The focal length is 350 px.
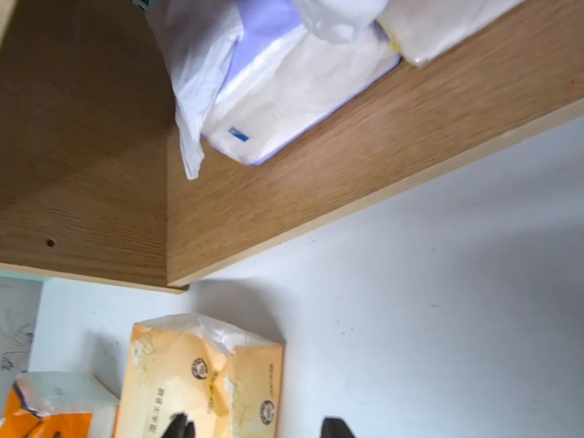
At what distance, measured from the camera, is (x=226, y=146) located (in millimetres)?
181

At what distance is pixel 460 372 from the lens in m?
0.15

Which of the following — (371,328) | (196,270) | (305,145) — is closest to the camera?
(371,328)

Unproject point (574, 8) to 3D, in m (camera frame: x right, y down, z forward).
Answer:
(0.094, -0.066, 0.136)

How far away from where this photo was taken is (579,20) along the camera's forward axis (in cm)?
13.4

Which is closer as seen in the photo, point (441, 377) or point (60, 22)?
point (441, 377)

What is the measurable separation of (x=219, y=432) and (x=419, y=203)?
0.14 m

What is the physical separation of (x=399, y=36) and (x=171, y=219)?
0.19 metres

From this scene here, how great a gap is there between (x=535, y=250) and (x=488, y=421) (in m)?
0.06

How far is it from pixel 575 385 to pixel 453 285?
0.154ft

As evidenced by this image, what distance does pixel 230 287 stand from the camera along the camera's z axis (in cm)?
23.5

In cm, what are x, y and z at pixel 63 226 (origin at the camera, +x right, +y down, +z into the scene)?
(-15.1, 0.5, 21.2)

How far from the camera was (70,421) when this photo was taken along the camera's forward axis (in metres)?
0.25

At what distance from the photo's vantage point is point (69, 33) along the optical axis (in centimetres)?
24.8

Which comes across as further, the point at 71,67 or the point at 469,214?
the point at 71,67

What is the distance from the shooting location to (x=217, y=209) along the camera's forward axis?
0.754 ft

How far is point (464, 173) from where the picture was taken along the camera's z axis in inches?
6.44

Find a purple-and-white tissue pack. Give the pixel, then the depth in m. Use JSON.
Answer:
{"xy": [266, 65], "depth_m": 0.149}
